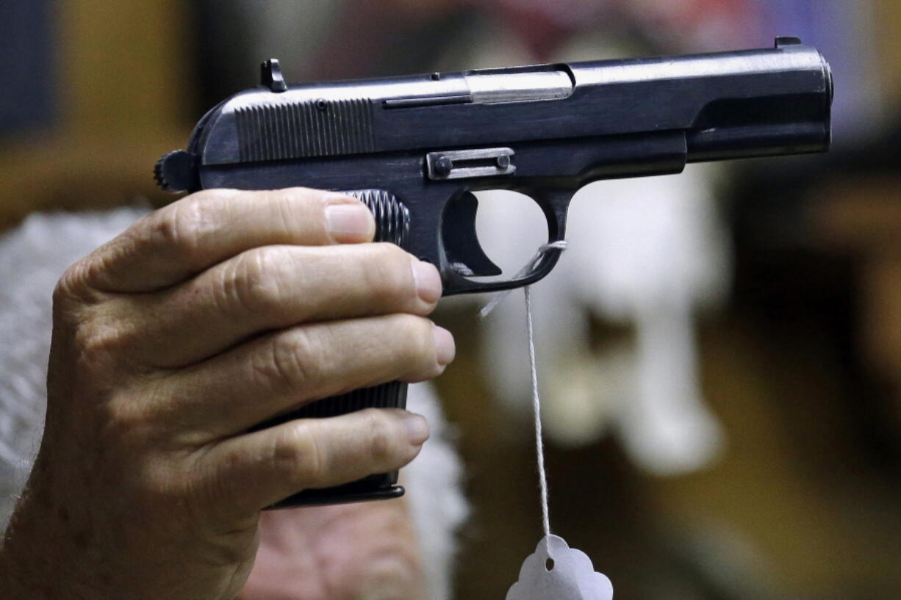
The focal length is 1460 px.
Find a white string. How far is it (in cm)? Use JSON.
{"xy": [535, 372], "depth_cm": 43.3}
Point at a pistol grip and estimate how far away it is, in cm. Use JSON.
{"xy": [359, 397], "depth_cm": 40.4}
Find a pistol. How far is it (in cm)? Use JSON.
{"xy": [494, 151], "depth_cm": 41.9}
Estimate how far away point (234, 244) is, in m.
0.386
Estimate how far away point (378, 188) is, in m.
0.413
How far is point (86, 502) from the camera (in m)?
0.411
